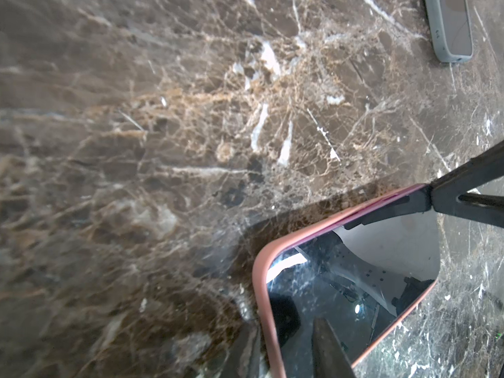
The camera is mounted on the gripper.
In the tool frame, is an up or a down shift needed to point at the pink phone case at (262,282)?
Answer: up
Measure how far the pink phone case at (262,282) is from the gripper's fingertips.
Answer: 0.024 metres
